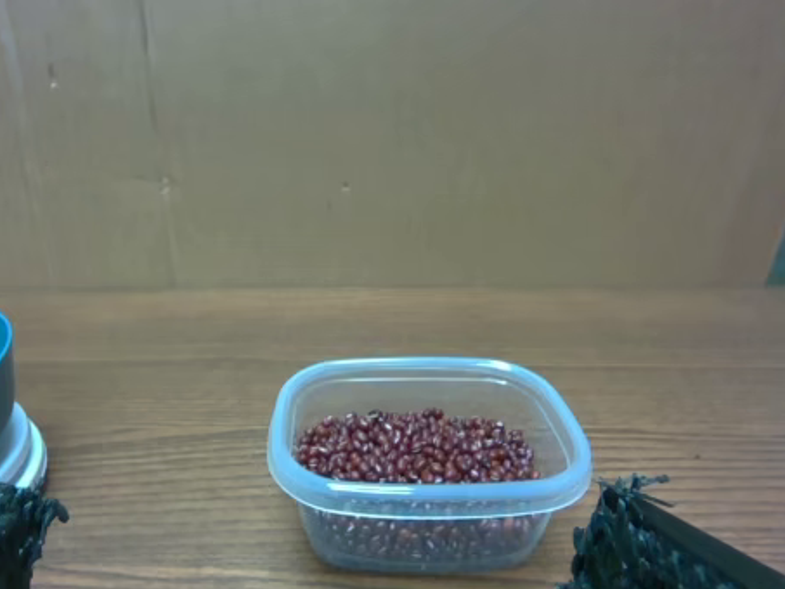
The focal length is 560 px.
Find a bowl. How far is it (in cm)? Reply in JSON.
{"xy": [383, 527], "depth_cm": 26.4}
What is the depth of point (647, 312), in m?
0.561
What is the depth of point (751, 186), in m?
0.579
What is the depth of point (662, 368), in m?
0.467
